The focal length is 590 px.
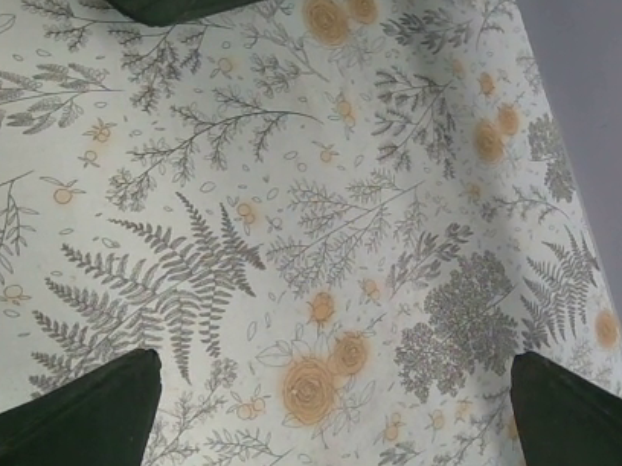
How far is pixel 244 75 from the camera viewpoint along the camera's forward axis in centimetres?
40.0

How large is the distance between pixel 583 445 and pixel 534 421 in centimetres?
2.7

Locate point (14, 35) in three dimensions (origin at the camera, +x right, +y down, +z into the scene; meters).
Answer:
(-0.154, -0.102, 0.326)

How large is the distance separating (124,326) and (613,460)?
11.17 inches

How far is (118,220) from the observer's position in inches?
13.30

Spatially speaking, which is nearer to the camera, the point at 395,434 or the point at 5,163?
the point at 5,163

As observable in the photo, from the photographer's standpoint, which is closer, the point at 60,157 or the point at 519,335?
the point at 60,157

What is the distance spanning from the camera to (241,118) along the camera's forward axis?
1.291 feet

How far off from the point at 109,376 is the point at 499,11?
55.0 centimetres

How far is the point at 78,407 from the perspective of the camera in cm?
10.6

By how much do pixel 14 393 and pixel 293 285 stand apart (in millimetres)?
173

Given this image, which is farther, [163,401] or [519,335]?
[519,335]

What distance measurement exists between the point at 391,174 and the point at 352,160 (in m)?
0.036

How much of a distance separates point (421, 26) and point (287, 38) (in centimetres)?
13.9

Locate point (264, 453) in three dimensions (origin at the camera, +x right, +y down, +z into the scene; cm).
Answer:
(-2.9, 13.7, 35.9)

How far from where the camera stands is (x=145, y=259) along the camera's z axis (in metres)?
0.342

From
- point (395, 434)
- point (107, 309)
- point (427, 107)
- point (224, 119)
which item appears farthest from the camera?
point (427, 107)

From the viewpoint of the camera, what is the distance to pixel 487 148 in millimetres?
525

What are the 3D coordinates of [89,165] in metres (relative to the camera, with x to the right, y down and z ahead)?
(-0.120, -0.036, 0.335)

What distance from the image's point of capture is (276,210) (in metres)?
0.395

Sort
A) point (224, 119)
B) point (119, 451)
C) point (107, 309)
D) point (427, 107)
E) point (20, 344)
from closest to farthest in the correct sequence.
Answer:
point (119, 451)
point (20, 344)
point (107, 309)
point (224, 119)
point (427, 107)

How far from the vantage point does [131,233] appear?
0.341 metres

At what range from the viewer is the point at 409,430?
1.393 feet
